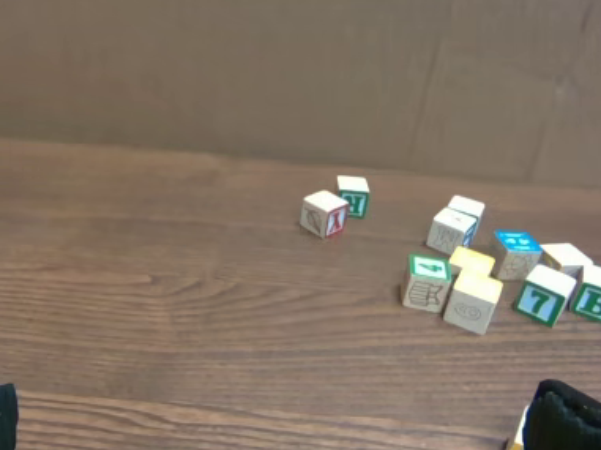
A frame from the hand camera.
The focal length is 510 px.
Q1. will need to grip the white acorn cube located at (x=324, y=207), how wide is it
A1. 4.2 cm

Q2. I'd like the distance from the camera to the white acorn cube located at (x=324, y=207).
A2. 46.0 cm

